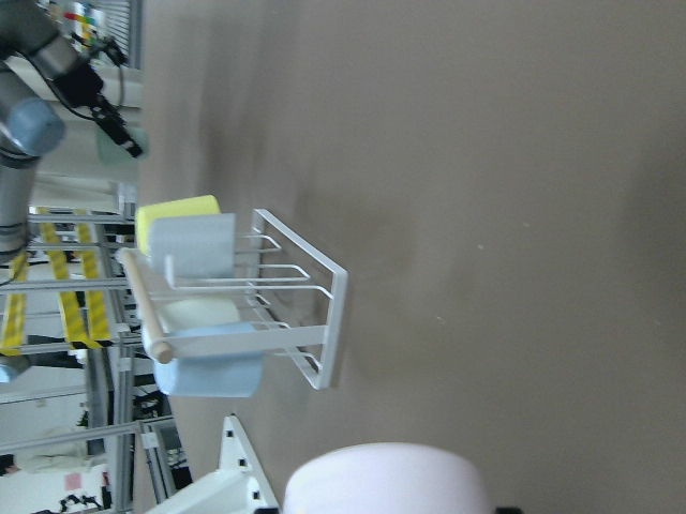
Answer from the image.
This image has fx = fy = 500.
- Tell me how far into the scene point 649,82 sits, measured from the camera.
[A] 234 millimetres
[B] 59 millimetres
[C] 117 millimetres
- A
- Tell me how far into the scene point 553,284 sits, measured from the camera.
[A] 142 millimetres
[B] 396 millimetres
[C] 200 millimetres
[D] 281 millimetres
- D
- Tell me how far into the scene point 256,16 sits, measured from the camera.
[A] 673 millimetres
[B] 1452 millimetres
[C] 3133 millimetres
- A
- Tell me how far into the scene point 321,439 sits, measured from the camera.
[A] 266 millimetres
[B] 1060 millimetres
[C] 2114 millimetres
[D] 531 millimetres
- D
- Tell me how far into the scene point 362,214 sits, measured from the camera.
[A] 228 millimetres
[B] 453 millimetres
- B
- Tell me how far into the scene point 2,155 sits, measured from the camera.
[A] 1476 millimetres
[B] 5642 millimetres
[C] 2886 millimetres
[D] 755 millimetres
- D
